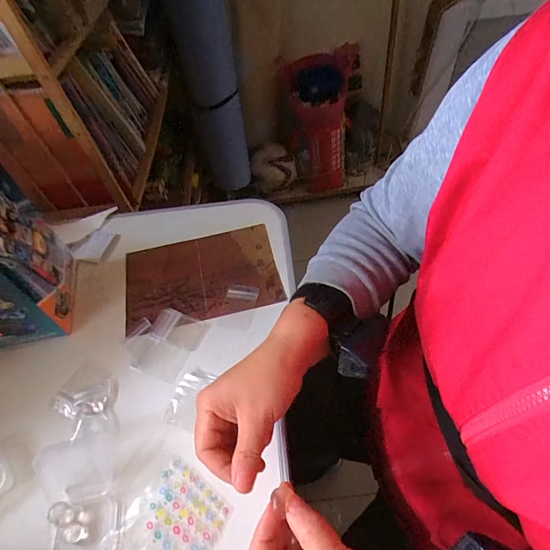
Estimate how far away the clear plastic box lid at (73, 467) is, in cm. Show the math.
Opposite edges: (36, 474), (112, 456)
Real size ≈ 7.5 cm
Apparent size = √((112 - 36)² + (474 - 456)²) = 78 px
Focal length ≈ 360 px
Distance from the camera = focal length · real size / apparent size = 360 · 7.5 / 78 = 34.6 cm
